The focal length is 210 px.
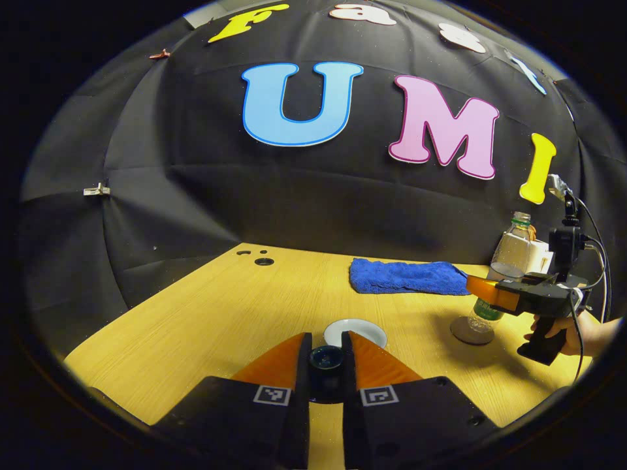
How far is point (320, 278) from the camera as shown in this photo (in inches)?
20.12

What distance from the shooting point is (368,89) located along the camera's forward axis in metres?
0.410

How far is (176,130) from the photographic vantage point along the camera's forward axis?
506mm

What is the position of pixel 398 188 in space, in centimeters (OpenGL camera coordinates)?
(23.1, 14.6, -52.4)

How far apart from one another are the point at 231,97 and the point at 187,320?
2.104 feet

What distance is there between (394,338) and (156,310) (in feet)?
1.402

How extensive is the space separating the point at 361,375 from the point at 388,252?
22.96 inches

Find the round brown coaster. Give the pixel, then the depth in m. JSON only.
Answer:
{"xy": [469, 334], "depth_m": 0.244}

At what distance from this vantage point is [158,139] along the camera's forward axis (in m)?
0.500

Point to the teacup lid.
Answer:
(326, 358)

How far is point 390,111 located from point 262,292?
59.6 centimetres

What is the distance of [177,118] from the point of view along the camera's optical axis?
48.3 cm

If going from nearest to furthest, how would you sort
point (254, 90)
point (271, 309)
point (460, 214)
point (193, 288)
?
1. point (271, 309)
2. point (193, 288)
3. point (254, 90)
4. point (460, 214)

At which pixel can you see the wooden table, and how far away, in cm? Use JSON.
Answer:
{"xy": [217, 320], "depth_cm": 30.3}

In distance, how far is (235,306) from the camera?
35.8cm

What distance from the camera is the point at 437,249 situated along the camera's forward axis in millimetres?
582

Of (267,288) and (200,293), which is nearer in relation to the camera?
(200,293)

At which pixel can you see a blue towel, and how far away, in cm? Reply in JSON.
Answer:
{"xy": [406, 276], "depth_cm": 47.5}

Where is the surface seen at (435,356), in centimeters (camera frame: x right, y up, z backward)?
(17.9, -20.4, -22.0)

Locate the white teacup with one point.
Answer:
(355,331)

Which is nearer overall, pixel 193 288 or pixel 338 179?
pixel 193 288

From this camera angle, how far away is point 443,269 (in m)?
0.502
